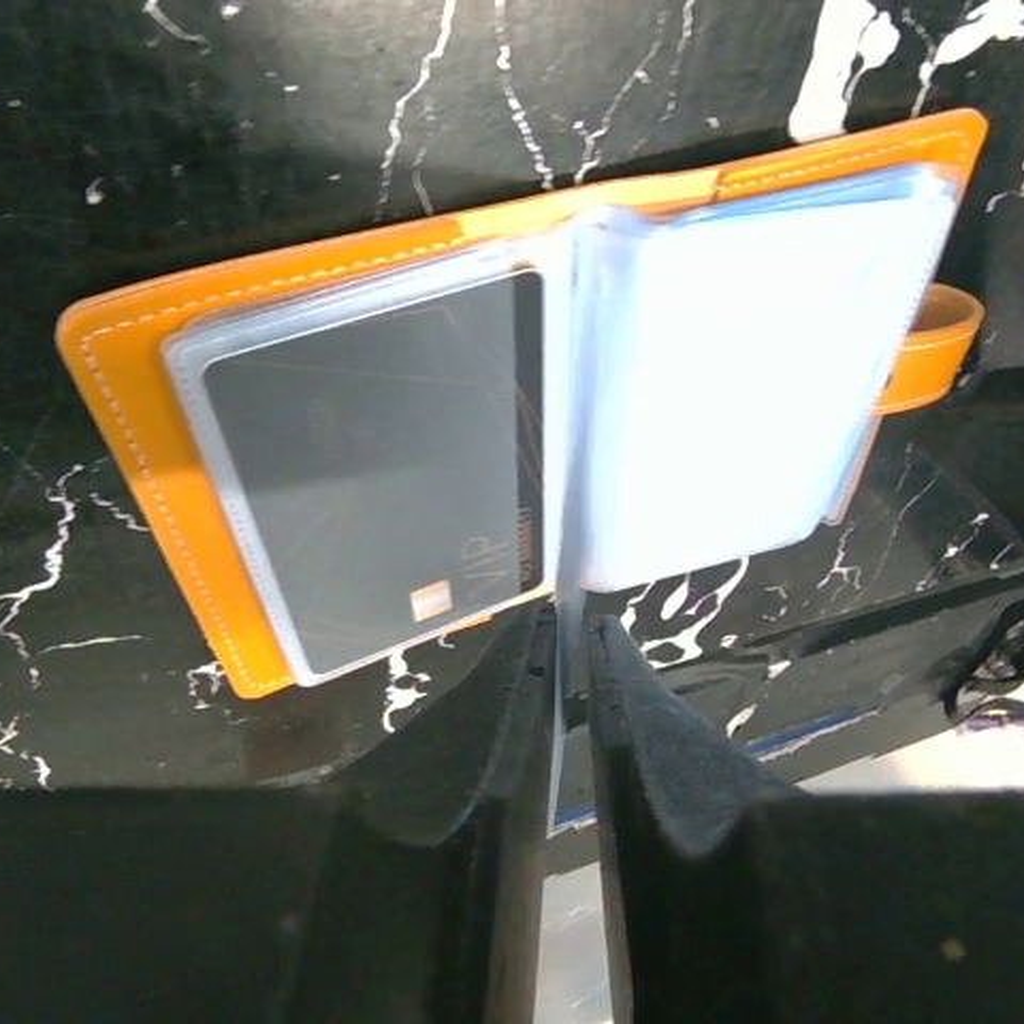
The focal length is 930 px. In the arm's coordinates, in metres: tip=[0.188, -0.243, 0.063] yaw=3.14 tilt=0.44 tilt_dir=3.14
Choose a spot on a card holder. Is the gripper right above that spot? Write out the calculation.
Card holder: at (500, 404)
Going straight down, the gripper lands at: (478, 470)
Gap right in the picture ≈ 0.005 m
Gap up in the picture ≈ 0.015 m
Picture right, in the arm's axes = (cos(yaw), sin(yaw)) = (cos(3.14), sin(3.14)) = (-1.000, 0.002)
Picture up, in the arm's axes = (-sin(yaw), cos(yaw)) = (-0.002, -1.000)
Move = gap right · picture right + gap up · picture up = 0.005 · (-1.000, 0.002) + 0.015 · (-0.002, -1.000) = (-0.005, -0.015) m
Goal = tip + move = (0.188, -0.243) + (-0.005, -0.015) = (0.183, -0.258) m
Length of the move = √((-0.005)² + (-0.015)²) = 0.016 m
Lined up (within 0.02 m)? 0.016 < 0.02, so yes
